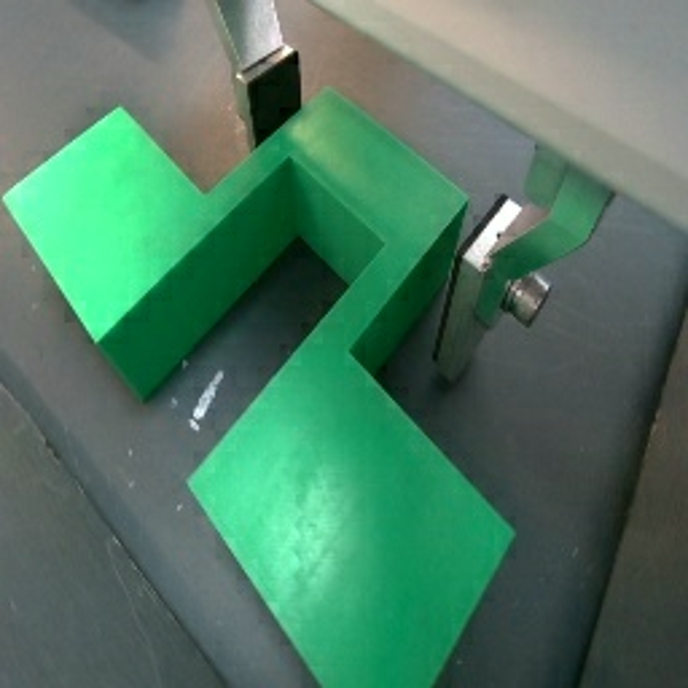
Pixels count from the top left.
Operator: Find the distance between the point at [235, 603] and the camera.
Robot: The depth is 11.4 centimetres.
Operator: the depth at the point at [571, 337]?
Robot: About 14.2 centimetres.
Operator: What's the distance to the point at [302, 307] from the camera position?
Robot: About 14.9 centimetres from the camera.
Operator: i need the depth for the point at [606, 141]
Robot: It's about 5.8 centimetres away.
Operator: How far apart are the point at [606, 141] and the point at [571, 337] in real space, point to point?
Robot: Straight line: 9.6 centimetres.
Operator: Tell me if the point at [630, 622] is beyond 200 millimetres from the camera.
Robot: no
